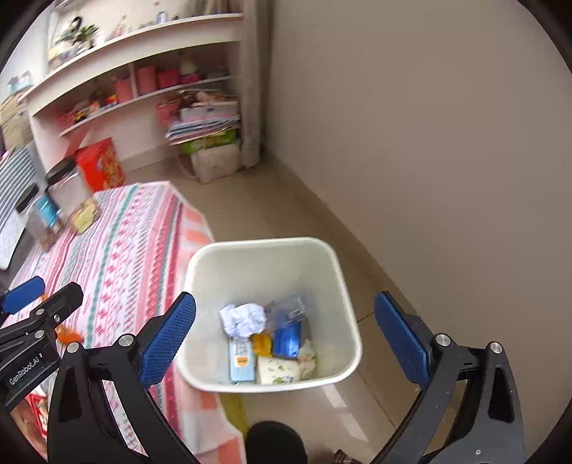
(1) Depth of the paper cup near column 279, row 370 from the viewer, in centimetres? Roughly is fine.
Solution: Looks like 37 centimetres.
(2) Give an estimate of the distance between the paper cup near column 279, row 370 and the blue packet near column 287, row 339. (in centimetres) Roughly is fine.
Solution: I get 8 centimetres.
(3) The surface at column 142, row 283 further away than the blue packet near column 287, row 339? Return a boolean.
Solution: False
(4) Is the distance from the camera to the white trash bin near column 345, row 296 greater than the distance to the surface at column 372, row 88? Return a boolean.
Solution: False
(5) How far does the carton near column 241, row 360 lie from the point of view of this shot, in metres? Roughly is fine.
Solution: About 0.40 metres.
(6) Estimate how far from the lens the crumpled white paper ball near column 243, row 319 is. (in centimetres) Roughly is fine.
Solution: I'd say 41 centimetres.
